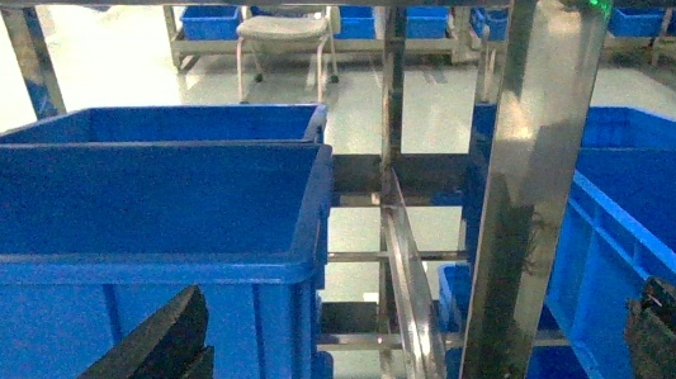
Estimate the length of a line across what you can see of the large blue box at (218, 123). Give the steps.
True span ~ 47.4 cm
Edges: (25, 125), (325, 122)
Apparent span = sqrt((325 - 25)**2 + (125 - 122)**2) = 300 px
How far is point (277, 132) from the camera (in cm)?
98.8
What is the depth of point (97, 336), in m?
0.361
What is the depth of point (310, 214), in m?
0.422
